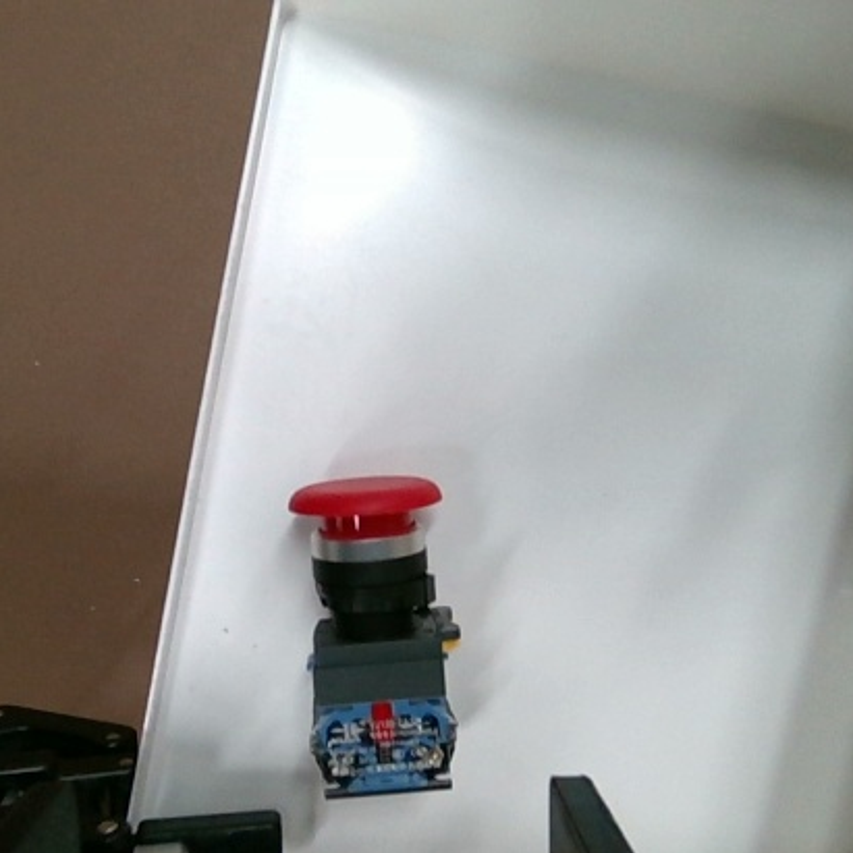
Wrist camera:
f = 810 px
Prompt: The gripper needs to line up with the white drawer at (696, 314); what side-to-side move does that take? Answer in a sentence.
Response: Seen from the wrist camera, the white drawer at (696, 314) is offset from the fingertips by 106 mm right.

Prompt: In the gripper's own coordinates, how far up or down is the white drawer at (696, 314) from its approach axis? Answer in a sentence.
Response: In the wrist camera image, the vertical offset of the white drawer at (696, 314) from the gripper's pointing line is 105 mm up.

Prompt: remaining gripper advance to the white drawer at (696, 314)? Answer in a sentence.
Response: The approach depth from the fingertips to the white drawer at (696, 314) is about 76 mm.

